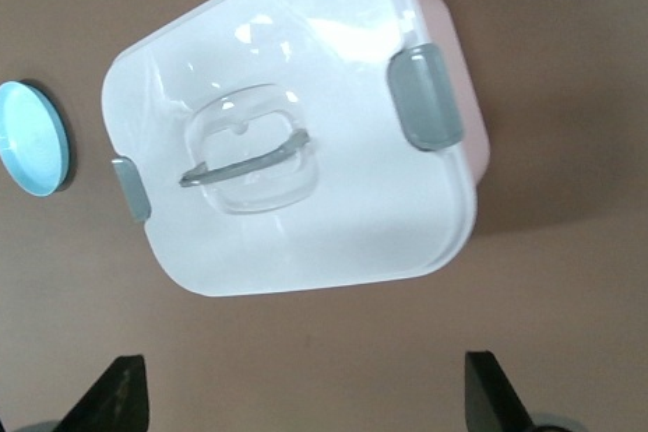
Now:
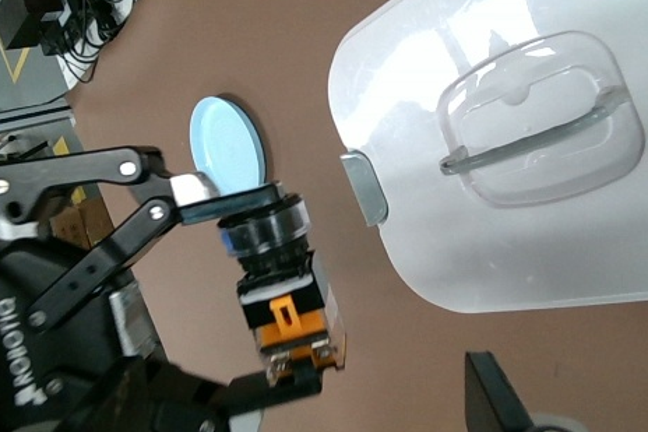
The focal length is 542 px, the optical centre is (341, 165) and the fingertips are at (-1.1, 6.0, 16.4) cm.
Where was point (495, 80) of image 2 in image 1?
[226, 112]
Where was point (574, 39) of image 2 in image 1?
[276, 90]
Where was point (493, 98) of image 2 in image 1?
[225, 127]
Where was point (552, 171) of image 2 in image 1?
[264, 188]
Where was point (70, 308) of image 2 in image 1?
out of view
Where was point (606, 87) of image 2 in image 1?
[296, 129]
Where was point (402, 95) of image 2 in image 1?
[160, 115]
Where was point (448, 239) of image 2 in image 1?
[197, 236]
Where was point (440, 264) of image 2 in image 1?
[192, 256]
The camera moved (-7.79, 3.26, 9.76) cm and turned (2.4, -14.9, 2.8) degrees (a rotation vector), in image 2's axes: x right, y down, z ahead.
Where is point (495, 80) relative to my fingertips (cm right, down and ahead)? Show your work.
Match in image 1: (226, 112)
Lens distortion: small
Corrected for the turn = (226, 112) rotated by (-2.4, 14.9, -2.8) degrees = (367, 138)
Shift in x = 367 - 495 = -128 px
Pixels from centre = 367 - 341 = 26 px
Depth = (focal length * move right - pixels from centre * move ahead) / shift = (542 * (-7.79) - 26 * 9.76) / (-128) = (-4222.18 - 253.76) / (-128) = -4475.94 / (-128) = 35.0 cm
Right of the camera = (x - centre x) * depth / focal length = (495 - 341) * 35.0 / 542 = 9.9 cm
Down from the camera = (y - centre y) * depth / focal length = (80 - 165) * 35.0 / 542 = -5.5 cm
From the fingertips = (right, down, depth) - fingertips = (9.9, -5.5, 35.0) - (-1.1, 6.0, 16.4) = (11.0, -11.5, 18.6) cm
If I closed now, would that point be between the fingertips? no
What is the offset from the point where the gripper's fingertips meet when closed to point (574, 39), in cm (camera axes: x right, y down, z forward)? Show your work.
Match in image 1: (276, 90)
Lens distortion: small
Corrected for the turn = (276, 90) rotated by (-2.4, 14.9, -2.8) degrees = (415, 113)
Shift in x = 415 - 574 = -159 px
Pixels from centre = 415 - 341 = 74 px
Depth = (focal length * move right - pixels from centre * move ahead) / shift = (542 * (-7.79) - 74 * 9.76) / (-159) = (-4222.18 - 722.24) / (-159) = -4944.42 / (-159) = 31.1 cm
Right of the camera = (x - centre x) * depth / focal length = (574 - 341) * 31.1 / 542 = 13.4 cm
Down from the camera = (y - centre y) * depth / focal length = (39 - 165) * 31.1 / 542 = -7.2 cm
From the fingertips = (right, down, depth) - fingertips = (13.4, -7.2, 31.1) - (-1.1, 6.0, 16.4) = (14.5, -13.2, 14.7) cm
If I closed now, would that point be between the fingertips? no
